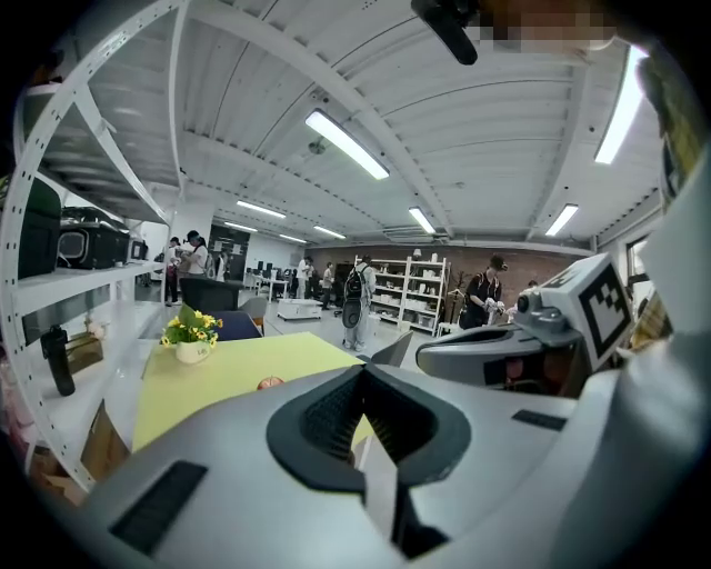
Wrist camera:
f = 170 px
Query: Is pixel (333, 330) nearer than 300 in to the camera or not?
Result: yes
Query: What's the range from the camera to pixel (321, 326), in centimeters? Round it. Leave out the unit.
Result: 373
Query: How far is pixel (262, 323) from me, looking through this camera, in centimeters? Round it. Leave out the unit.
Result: 201
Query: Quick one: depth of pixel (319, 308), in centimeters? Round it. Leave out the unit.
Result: 417
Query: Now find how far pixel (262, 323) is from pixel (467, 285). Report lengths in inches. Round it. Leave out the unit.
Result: 178
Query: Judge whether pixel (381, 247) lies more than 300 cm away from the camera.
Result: yes
